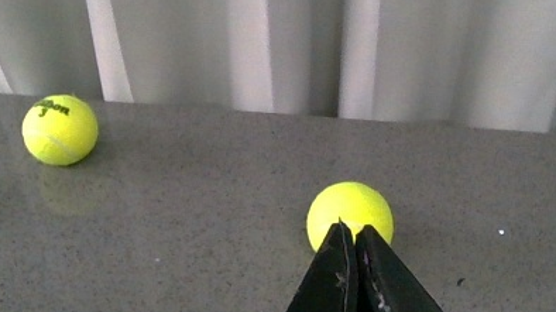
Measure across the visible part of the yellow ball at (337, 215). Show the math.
Real span ~ 6.5 cm
Endpoints: (306, 219), (390, 209)
Apparent span = sqrt((390 - 306)**2 + (219 - 209)**2) = 85 px
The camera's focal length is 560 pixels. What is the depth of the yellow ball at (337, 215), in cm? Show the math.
Depth = focal length * real span / apparent span = 560 * 6.5 / 85 = 42.8 cm
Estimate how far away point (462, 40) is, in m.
0.614
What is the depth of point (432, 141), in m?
0.608
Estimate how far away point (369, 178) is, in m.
0.549
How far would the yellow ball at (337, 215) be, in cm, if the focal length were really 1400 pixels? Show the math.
Depth = focal length * real span / apparent span = 1400 * 6.5 / 85 = 107.1 cm
